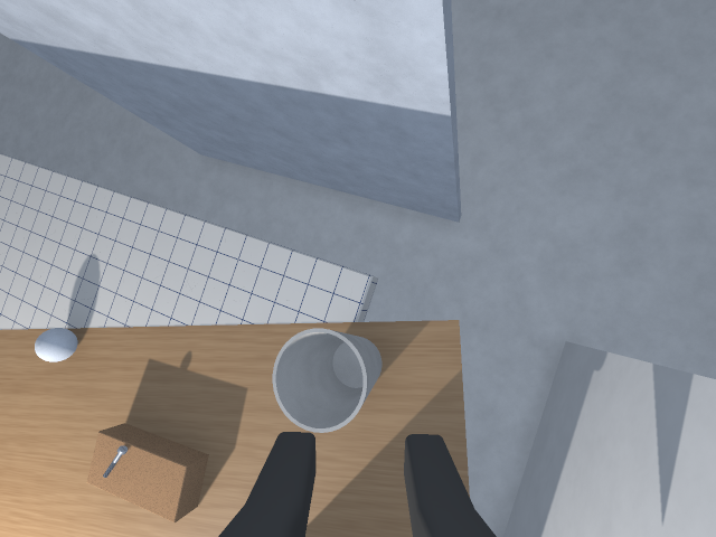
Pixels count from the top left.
* **depth reading for the cup at 324,378 (cm):** 36
* **the spot at 575,157 z distance from camera (cm):** 94
* **nearer of the box at 149,471 and the spot at 31,82:** box at 149,471
* **true distance the bolt at 120,453 to the cup at 324,378 (cm):** 24
